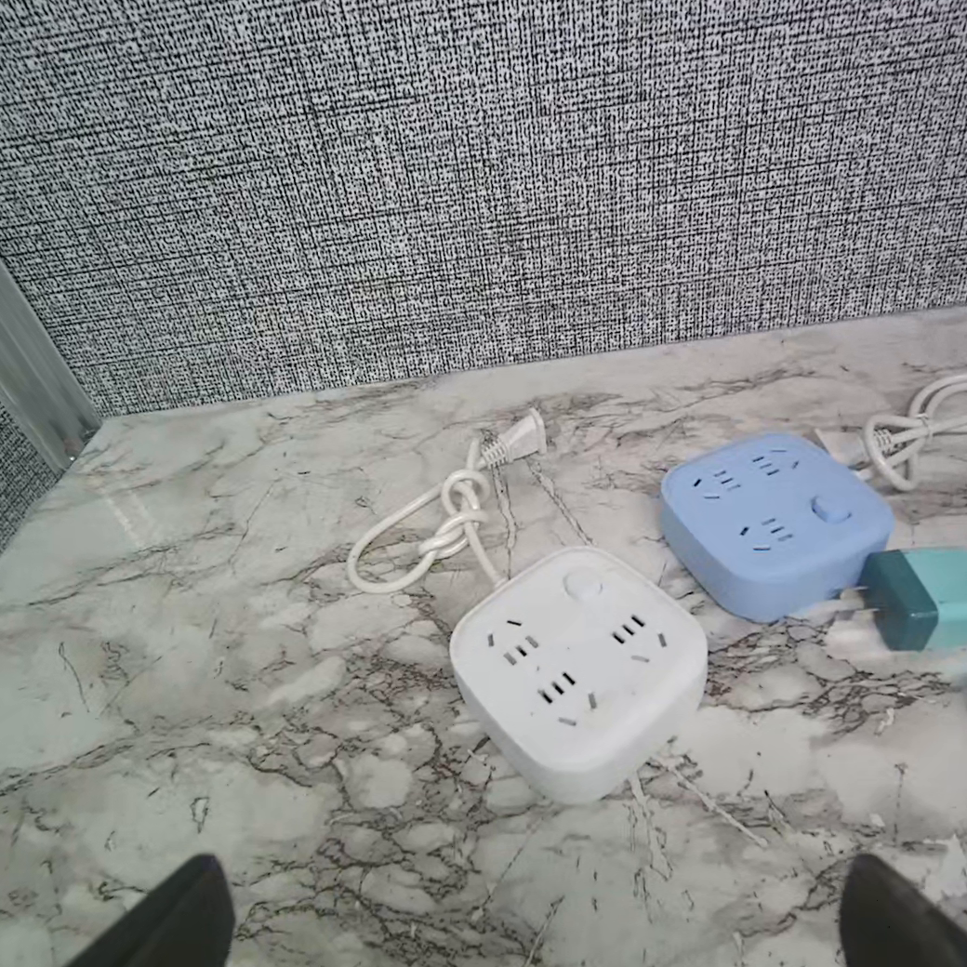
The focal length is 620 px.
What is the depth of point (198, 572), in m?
0.389
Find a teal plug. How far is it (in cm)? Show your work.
Pixel: (937, 602)
Opposite edges: (931, 549), (936, 649)
Apparent size = √((936 - 931)² + (649 - 549)²) = 100 px
Real size ≈ 4.4 cm
Distance from the camera = focal length · real size / apparent size = 620 · 4.4 / 100 = 27.3 cm
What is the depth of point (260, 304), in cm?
52.7
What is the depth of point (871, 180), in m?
0.485
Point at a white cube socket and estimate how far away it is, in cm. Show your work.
Pixel: (577, 653)
Opposite edges: (496, 744), (659, 590)
Apparent size = √((659 - 496)² + (744 - 590)²) = 224 px
Real size ≈ 10.0 cm
Distance from the camera = focal length · real size / apparent size = 620 · 10.0 / 224 = 27.7 cm
